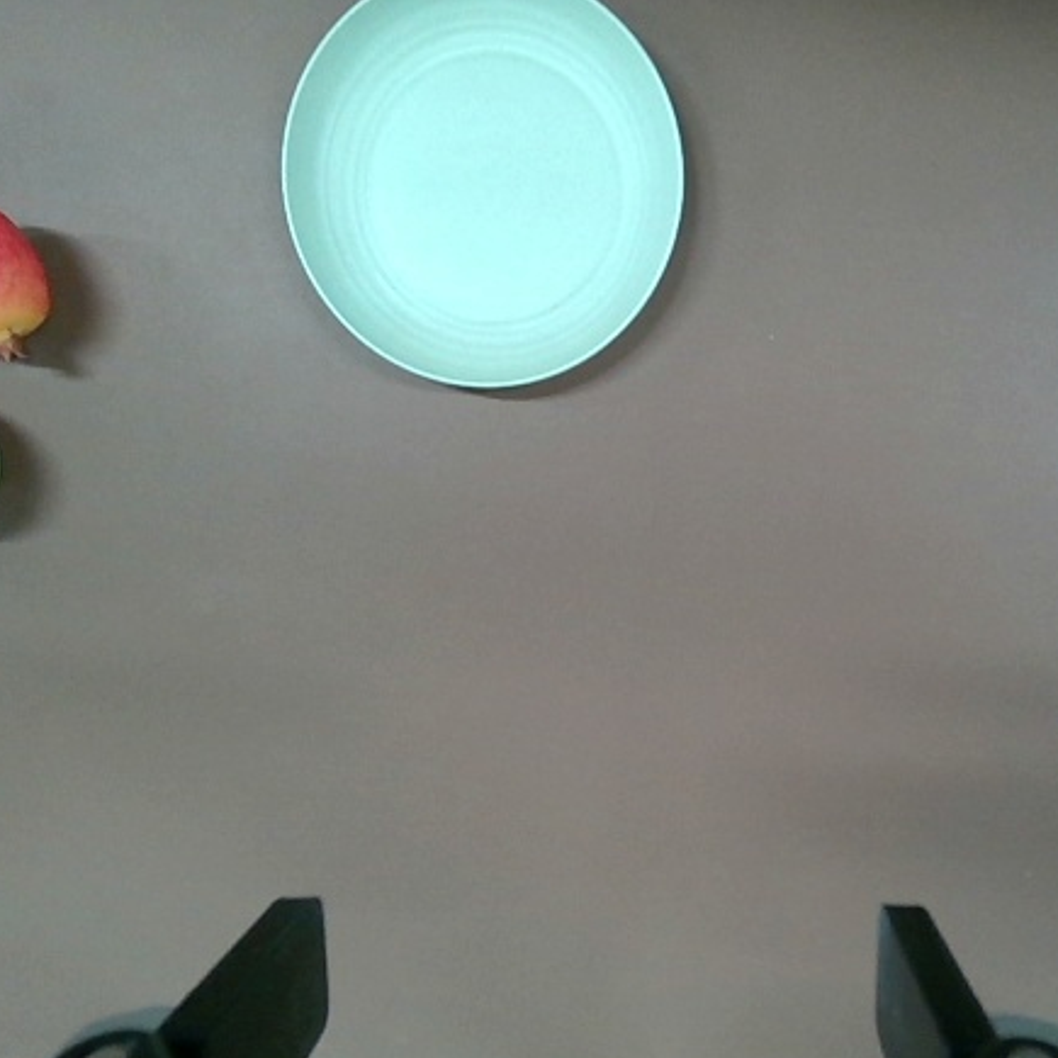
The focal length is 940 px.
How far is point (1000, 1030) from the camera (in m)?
0.623
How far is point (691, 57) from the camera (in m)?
0.535
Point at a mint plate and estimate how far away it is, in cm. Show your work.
Location: (485, 186)
Edge pixels: (283, 193), (684, 193)
Size in the image = 684 - 283 = 401 px
True size ≈ 22.9 cm
Depth = focal length * true size / size in the image = 940 * 22.9 / 401 = 53.7 cm
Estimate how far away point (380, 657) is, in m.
0.603
